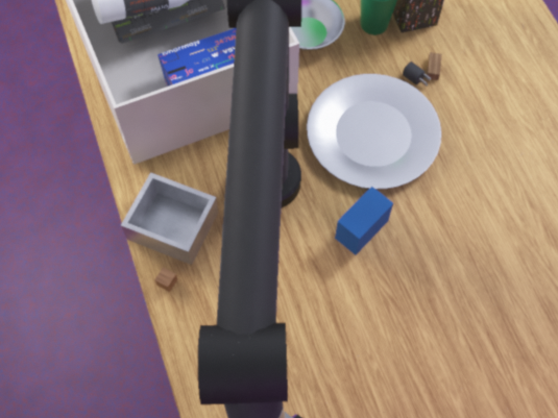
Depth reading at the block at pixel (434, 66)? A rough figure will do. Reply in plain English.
137 centimeters, roughly.
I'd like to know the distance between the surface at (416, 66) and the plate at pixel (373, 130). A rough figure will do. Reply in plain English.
My estimate is 15 centimeters.
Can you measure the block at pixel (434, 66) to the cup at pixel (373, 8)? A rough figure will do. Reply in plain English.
Around 15 centimeters.
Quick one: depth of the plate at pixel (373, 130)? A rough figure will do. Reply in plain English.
Around 132 centimeters.
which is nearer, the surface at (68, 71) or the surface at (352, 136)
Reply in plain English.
The surface at (352, 136) is in front.
